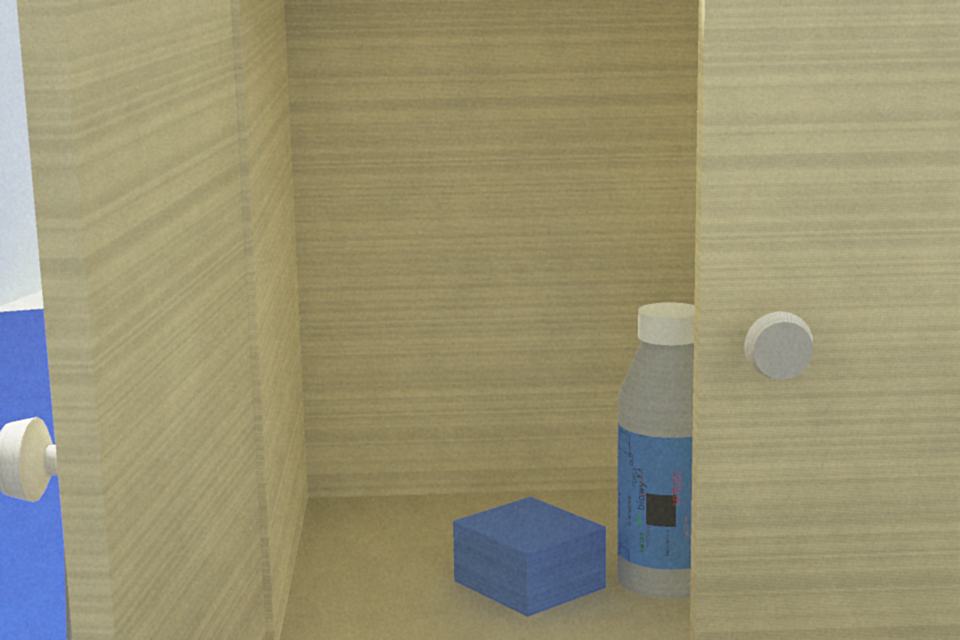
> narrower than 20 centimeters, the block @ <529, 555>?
Yes
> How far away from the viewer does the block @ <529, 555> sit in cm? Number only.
75.7
